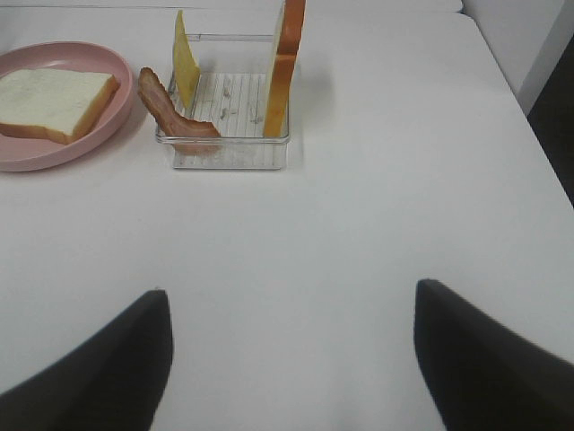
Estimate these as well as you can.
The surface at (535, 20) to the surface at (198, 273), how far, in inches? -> About 18.6 in
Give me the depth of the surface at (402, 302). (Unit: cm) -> About 37.4 cm
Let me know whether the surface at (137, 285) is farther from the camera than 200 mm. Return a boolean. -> True
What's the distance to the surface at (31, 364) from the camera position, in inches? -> About 13.4 in
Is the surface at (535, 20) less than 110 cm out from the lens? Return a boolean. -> True
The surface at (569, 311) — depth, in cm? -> About 37.2 cm
